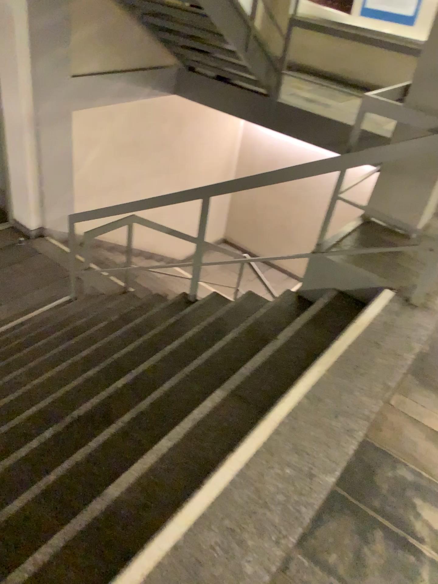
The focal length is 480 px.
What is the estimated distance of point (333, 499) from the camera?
1.58 meters

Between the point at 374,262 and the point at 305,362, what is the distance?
1.02 meters

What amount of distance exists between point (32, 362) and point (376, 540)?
8.19ft

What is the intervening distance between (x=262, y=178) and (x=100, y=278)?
94.7 inches

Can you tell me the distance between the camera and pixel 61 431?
2.24 meters

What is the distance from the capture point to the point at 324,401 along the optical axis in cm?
194

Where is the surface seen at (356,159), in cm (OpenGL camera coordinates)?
(72, 66, -251)

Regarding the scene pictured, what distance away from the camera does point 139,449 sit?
1.96 m

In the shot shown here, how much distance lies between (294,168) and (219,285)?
4.14 ft

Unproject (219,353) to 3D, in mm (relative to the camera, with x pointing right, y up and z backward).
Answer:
(4, -364, -2584)

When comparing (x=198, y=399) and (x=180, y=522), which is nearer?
(x=180, y=522)

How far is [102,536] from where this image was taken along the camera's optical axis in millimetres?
1542

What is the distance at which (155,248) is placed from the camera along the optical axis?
16.4 ft

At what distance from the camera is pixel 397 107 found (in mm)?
2512

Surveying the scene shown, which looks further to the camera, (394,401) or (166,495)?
(394,401)

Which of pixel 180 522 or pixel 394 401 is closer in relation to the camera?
pixel 180 522

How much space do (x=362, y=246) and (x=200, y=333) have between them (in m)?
1.18

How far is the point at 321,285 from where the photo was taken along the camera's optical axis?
9.47 feet

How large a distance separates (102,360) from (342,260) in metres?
1.59

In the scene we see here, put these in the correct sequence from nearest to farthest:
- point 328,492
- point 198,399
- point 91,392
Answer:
point 328,492
point 198,399
point 91,392

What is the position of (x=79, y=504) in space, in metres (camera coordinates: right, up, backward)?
(-0.50, -0.79, -1.74)

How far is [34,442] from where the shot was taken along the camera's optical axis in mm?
2166

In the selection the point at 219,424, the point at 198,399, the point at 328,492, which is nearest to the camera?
the point at 328,492
